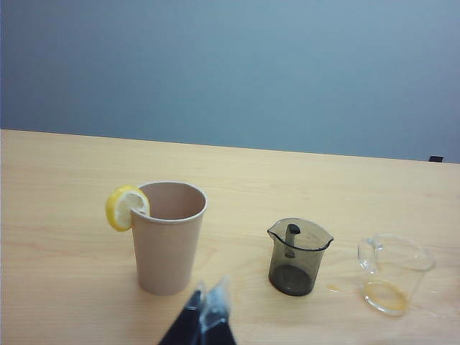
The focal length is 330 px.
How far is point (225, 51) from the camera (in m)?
1.64
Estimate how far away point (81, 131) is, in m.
1.72
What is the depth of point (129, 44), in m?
1.57
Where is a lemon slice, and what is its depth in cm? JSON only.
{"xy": [126, 207], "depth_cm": 28.0}
